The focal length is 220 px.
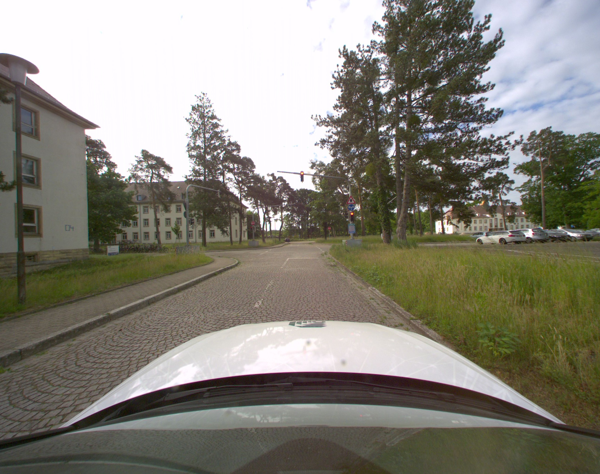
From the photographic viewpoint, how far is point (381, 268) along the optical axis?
7381 mm

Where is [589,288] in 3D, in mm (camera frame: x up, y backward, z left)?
(-906, -3869, -4906)

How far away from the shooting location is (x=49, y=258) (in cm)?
1678

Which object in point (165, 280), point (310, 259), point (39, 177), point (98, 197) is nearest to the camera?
point (165, 280)

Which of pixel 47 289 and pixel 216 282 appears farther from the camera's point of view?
pixel 216 282

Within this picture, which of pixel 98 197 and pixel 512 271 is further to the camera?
pixel 98 197

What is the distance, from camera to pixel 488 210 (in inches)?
3079

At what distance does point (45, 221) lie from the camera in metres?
16.6

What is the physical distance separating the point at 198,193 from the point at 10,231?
19721mm

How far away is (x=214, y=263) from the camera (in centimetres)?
1387

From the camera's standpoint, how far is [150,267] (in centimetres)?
974

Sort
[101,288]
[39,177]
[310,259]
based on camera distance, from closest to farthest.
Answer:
[101,288] → [310,259] → [39,177]

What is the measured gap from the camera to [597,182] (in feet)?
67.2

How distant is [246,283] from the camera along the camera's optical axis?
7.46 m

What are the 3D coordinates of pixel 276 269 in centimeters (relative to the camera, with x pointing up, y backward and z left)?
(-154, -1025, 125)

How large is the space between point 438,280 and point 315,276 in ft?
15.0

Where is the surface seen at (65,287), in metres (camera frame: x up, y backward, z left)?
(-1.40, -6.14, 6.54)

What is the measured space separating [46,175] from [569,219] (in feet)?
327

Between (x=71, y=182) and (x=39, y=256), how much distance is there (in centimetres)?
637

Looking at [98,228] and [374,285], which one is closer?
[374,285]

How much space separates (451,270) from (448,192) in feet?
59.6

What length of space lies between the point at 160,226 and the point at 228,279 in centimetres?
6222

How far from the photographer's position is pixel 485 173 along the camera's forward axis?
611 inches
